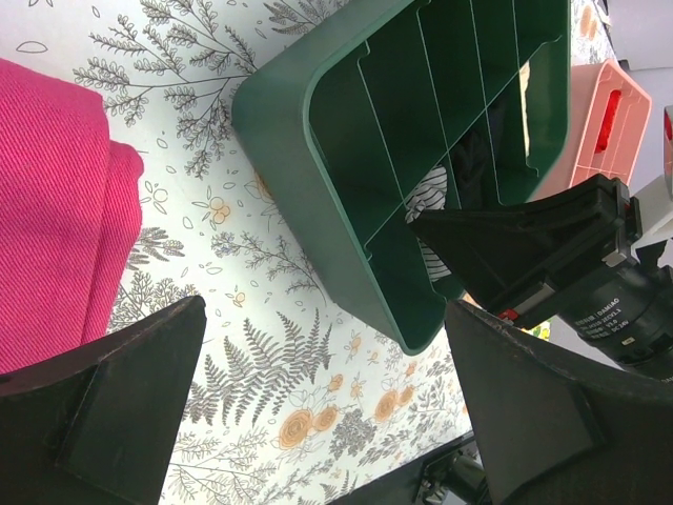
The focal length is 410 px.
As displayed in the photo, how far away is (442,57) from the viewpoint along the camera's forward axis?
31.3cm

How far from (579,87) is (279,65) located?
403mm

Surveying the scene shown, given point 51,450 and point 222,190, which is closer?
point 51,450

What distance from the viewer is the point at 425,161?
0.295 metres

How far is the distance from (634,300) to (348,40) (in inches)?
8.32

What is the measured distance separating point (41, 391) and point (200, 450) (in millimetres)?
280

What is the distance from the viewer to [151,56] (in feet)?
0.704

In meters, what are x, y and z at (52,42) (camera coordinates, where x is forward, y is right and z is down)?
(0.185, -0.125, -0.097)

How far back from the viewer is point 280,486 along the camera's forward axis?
0.391 m

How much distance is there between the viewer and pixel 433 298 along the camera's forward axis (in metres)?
0.336

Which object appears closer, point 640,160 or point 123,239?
point 123,239

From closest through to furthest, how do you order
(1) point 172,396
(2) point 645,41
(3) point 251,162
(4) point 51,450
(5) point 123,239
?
1. (4) point 51,450
2. (1) point 172,396
3. (5) point 123,239
4. (3) point 251,162
5. (2) point 645,41

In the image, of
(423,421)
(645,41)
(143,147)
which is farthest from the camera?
(645,41)

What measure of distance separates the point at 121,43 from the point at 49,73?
3.7cm

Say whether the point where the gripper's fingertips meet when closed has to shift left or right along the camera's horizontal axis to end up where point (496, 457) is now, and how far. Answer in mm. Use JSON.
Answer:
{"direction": "right", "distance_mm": 45}

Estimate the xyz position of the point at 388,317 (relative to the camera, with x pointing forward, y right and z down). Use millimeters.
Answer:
(270, 39, 40)

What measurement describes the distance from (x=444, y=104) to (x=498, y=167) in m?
0.126

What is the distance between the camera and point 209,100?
9.55 inches

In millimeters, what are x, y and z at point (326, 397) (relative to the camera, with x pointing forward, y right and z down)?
(402, -2, 137)

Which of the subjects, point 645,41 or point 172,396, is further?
point 645,41

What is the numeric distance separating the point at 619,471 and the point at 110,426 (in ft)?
0.309

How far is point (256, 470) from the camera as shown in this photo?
0.360 meters

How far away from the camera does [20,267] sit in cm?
16.7

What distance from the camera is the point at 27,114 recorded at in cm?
15.4

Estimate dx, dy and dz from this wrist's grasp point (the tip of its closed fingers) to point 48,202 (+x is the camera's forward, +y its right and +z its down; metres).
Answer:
(0.014, -0.111, -0.040)

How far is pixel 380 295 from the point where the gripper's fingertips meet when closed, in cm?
11.2

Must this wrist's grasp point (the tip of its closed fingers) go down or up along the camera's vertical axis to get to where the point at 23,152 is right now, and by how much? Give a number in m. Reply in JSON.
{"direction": "up", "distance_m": 0.058}
